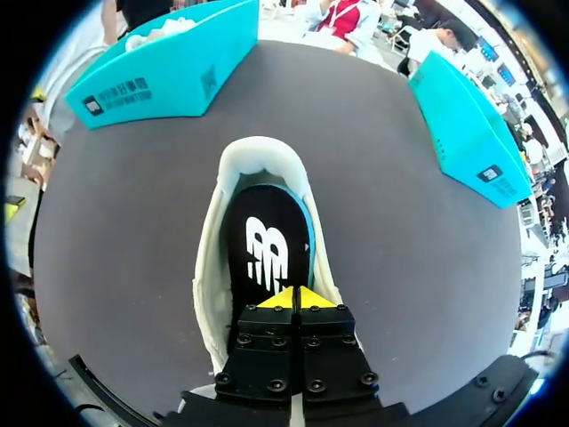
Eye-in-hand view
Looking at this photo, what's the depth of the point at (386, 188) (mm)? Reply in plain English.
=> Relative to the camera, the point at (386, 188) sits at a depth of 230 mm.
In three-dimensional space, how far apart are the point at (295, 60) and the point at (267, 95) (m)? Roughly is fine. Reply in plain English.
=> In the real scene, the point at (295, 60) and the point at (267, 95) are separated by 0.15 m, point to point.
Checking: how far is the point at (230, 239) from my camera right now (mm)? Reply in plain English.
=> The point at (230, 239) has a depth from the camera of 112 mm.
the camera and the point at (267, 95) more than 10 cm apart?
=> Yep.
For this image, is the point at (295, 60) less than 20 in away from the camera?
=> Yep.
